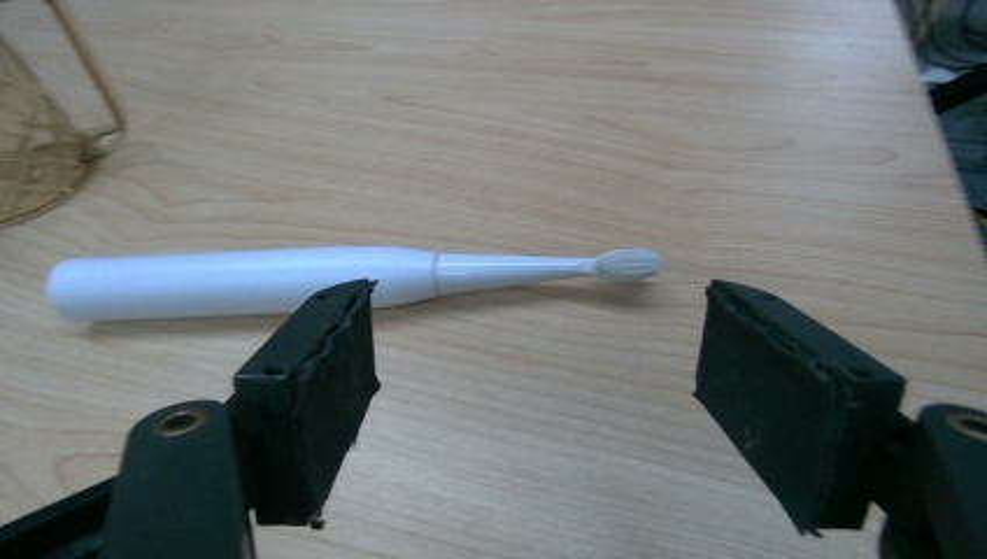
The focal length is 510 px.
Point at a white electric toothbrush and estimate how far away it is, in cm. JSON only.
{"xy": [245, 282], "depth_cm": 18.9}
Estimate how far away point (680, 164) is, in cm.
23.5
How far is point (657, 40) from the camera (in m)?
0.308
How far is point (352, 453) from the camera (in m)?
0.163
